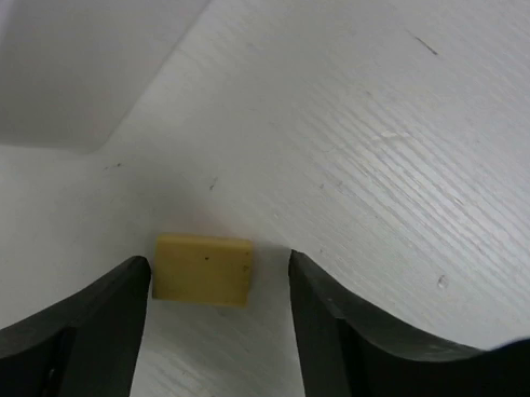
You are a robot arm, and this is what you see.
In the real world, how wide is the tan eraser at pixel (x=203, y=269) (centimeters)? 2.2
